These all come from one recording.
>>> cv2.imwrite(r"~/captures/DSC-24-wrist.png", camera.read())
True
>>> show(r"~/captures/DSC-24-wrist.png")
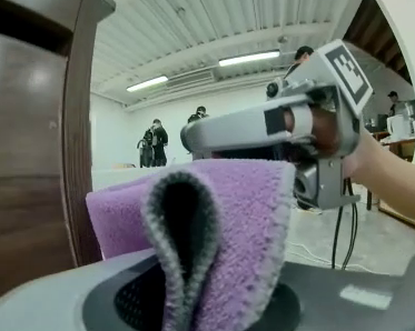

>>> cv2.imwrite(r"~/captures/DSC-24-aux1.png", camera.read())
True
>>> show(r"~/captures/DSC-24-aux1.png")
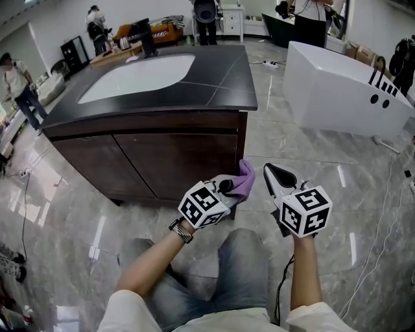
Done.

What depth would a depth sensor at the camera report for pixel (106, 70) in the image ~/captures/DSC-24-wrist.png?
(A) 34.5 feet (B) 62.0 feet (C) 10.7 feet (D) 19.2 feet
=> C
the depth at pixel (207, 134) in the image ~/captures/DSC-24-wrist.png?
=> 0.4 feet
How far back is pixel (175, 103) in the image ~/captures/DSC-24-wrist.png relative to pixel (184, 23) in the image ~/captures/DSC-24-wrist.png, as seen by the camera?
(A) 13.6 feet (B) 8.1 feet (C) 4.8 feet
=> B
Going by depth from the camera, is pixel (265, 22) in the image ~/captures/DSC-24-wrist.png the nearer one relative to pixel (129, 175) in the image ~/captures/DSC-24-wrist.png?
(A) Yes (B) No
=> B
